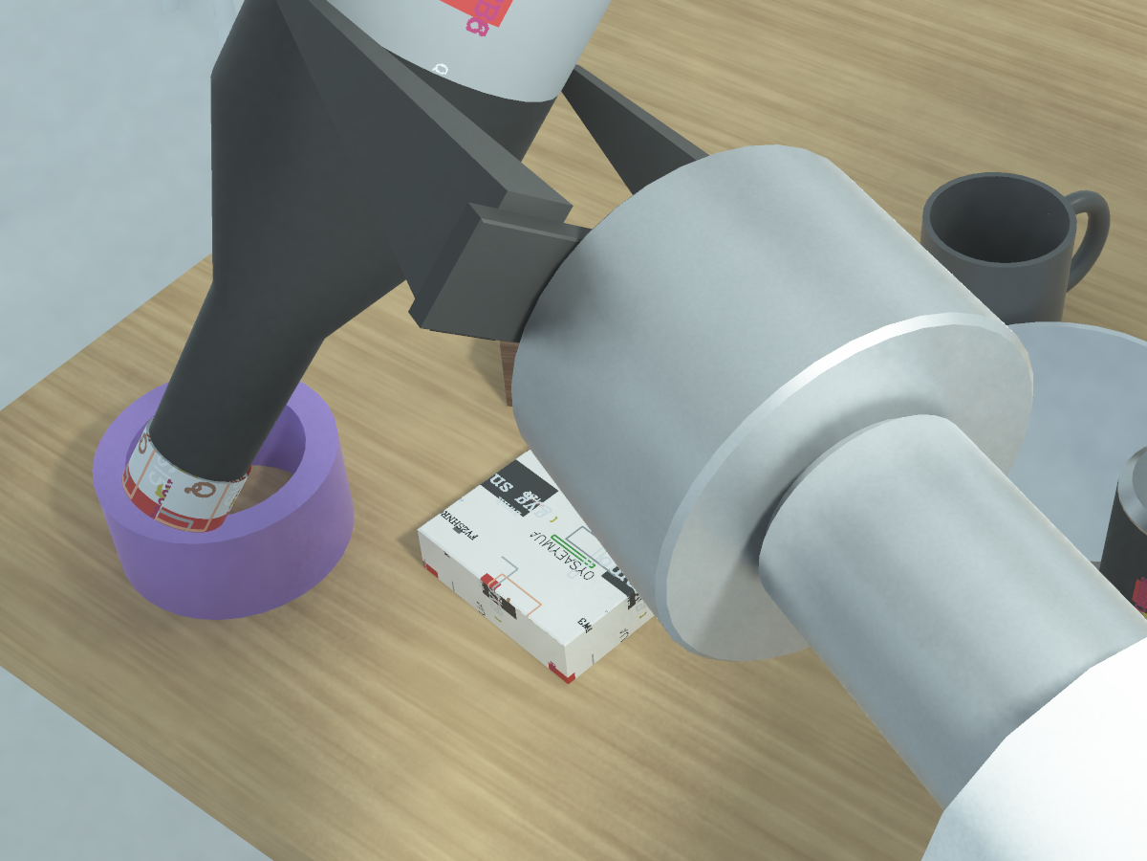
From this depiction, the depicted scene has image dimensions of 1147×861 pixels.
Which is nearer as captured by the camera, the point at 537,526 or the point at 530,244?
the point at 530,244

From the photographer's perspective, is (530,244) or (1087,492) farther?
(1087,492)

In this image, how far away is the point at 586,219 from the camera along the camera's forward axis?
37.68 inches

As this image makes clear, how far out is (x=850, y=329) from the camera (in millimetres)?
309

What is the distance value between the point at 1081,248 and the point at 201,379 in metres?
0.515

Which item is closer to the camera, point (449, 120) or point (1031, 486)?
point (449, 120)

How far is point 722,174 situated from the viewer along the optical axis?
337mm

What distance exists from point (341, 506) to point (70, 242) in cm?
177.6

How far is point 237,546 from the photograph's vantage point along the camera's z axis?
75.5 centimetres

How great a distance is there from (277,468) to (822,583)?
0.560 meters

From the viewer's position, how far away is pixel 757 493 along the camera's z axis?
1.048ft

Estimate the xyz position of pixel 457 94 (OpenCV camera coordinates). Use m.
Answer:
(-0.026, -0.075, 0.418)

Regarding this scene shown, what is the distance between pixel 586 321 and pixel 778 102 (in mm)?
712

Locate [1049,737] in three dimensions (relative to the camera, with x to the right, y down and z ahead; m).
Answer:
(0.068, 0.044, 0.268)

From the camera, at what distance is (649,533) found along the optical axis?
1.052 ft

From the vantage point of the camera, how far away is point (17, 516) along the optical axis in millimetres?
834

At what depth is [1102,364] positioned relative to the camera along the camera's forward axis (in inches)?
31.81
